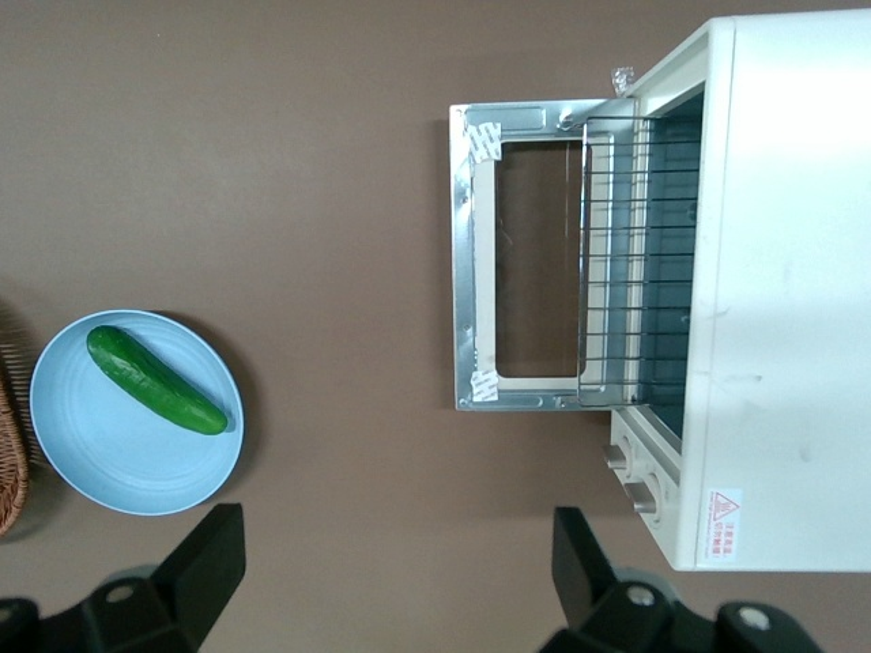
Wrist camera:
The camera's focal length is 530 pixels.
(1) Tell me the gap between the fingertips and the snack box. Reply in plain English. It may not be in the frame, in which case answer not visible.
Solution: not visible
